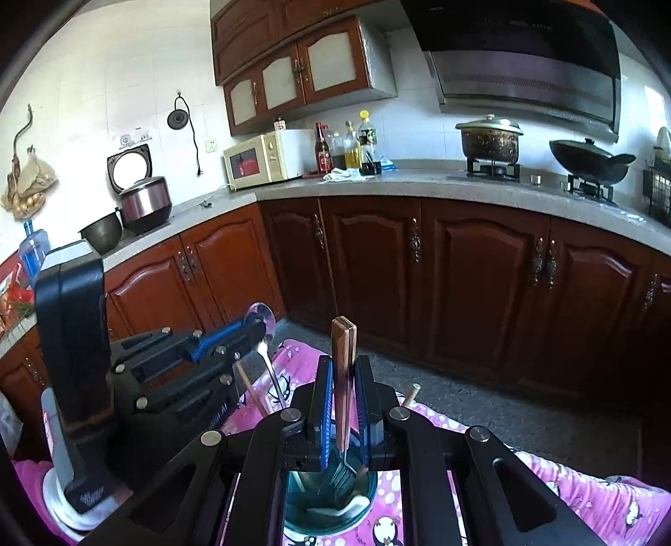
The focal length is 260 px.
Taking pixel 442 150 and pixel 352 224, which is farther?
pixel 442 150

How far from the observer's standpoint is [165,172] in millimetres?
1131

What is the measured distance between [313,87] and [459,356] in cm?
136.1

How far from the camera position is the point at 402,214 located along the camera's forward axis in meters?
0.772

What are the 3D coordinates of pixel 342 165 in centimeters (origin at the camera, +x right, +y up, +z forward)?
(2.0, 62.1, 110.0)

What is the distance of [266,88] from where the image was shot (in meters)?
1.054

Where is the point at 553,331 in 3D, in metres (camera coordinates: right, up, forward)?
(0.688, -0.105, 0.611)

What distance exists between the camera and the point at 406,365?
112.3cm

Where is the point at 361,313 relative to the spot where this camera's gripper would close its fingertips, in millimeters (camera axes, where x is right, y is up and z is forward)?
(100, -28, 986)

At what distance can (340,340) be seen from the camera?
0.112m

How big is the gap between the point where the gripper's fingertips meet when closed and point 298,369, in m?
0.338

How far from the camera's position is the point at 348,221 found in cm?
91.1

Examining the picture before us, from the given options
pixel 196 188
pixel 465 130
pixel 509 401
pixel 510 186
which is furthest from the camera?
pixel 196 188

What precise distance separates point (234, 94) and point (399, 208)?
142.5 centimetres

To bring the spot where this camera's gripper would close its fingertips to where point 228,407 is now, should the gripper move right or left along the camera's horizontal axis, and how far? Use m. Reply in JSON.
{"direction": "left", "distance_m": 0.058}

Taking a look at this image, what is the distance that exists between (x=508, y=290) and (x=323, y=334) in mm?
945

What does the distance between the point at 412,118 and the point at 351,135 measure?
33.0 cm

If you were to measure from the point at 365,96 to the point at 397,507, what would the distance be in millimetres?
1425

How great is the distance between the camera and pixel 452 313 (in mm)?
838

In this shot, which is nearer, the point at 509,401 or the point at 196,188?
the point at 509,401

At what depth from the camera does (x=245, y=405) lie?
1.454ft

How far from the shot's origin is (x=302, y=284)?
126.0 cm

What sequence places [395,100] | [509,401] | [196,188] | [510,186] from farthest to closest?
1. [196,188]
2. [395,100]
3. [509,401]
4. [510,186]

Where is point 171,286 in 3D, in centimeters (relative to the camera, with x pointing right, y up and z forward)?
(-68.0, 5.0, 90.1)

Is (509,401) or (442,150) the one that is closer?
(509,401)

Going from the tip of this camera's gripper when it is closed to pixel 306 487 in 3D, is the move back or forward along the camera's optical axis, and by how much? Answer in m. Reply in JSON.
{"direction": "forward", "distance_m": 0.099}

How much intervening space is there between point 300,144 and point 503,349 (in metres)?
1.380
